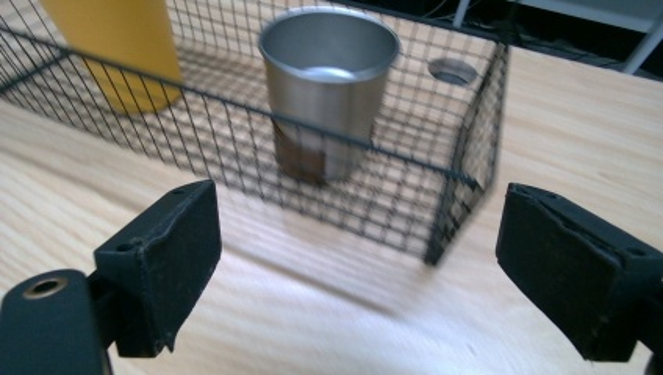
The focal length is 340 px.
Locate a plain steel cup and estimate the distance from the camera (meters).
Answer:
[329,86], 0.170 meters

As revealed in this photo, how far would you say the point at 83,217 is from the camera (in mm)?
207

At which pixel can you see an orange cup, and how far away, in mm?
(118,47), 222 mm

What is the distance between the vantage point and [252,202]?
22.1cm

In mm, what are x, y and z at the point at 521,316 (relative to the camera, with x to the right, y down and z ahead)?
(103, 70, 182)

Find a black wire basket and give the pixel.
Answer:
(469, 164)

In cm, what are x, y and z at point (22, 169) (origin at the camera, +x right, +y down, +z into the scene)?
(-20.9, -1.2, 22.9)

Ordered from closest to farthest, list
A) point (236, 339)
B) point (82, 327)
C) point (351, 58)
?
point (82, 327)
point (236, 339)
point (351, 58)

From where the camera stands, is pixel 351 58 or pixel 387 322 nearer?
pixel 387 322

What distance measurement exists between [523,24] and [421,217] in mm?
2005

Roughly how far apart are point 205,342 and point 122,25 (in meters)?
0.20

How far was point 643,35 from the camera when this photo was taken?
5.159ft

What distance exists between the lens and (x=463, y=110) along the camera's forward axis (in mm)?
294

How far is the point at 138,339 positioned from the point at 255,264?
132mm

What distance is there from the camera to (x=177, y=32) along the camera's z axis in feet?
1.17

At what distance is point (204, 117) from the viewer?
0.885 feet

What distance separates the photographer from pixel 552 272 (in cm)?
7.3

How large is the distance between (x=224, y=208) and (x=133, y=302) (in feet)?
0.53

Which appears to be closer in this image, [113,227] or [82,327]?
[82,327]

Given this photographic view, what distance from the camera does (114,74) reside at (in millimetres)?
237
